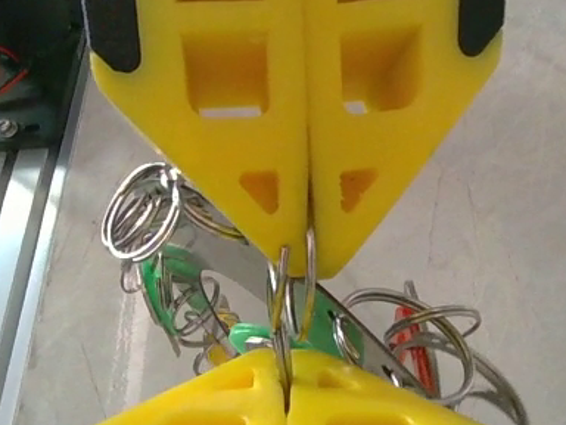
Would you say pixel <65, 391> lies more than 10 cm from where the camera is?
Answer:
Yes.
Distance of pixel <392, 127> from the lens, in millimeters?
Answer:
72 mm.
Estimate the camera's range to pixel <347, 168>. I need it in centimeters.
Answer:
7.3 cm.
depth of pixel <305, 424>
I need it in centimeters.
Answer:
7.0 cm.
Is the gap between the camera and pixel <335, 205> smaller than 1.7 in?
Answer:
No.
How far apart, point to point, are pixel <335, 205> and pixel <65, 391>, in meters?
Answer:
0.274 m.
